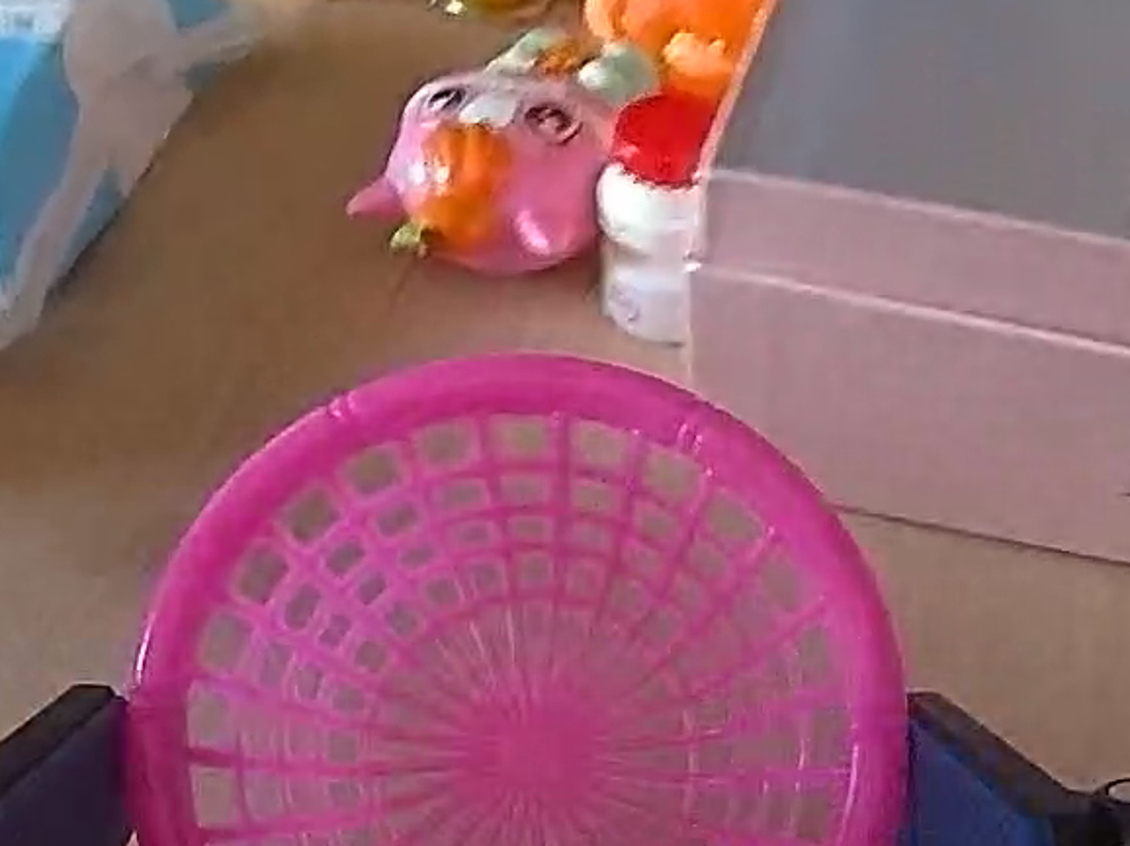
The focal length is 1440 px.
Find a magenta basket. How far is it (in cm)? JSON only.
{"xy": [515, 766], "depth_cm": 12.5}
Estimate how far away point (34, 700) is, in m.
0.239
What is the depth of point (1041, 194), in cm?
30.0
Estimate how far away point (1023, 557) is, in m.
0.243
